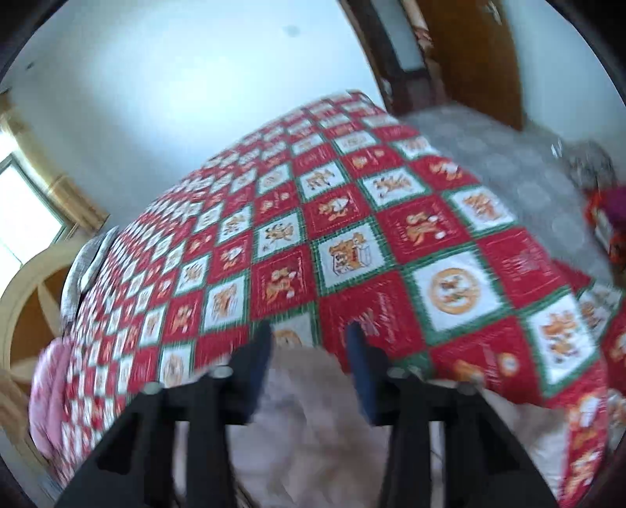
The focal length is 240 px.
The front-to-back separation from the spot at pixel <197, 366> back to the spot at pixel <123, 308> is 9.5 inches.
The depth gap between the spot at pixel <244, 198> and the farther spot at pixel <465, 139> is 26.5 inches.
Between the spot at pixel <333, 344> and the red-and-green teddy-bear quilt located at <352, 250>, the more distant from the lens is the red-and-green teddy-bear quilt located at <352, 250>.
